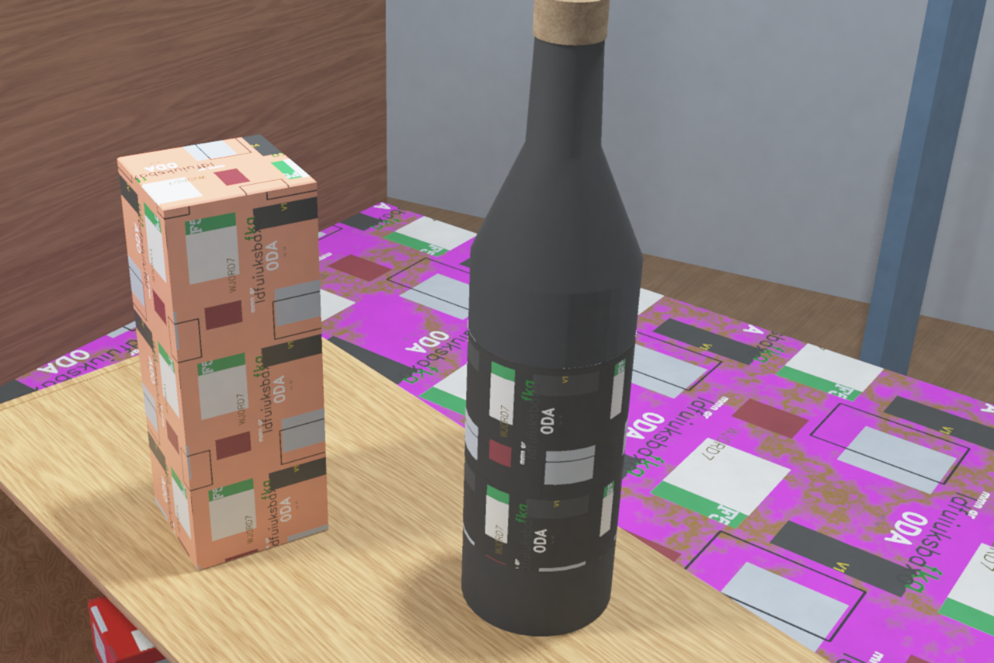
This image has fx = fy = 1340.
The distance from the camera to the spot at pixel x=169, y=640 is 631 millimetres.
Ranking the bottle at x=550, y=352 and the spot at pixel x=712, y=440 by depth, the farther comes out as the spot at pixel x=712, y=440.
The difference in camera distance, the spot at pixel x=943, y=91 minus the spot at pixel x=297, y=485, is 1939 millimetres.
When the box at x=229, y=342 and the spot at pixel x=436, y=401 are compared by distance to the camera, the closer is the box at x=229, y=342.
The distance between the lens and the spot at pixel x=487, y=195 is 3844 millimetres.
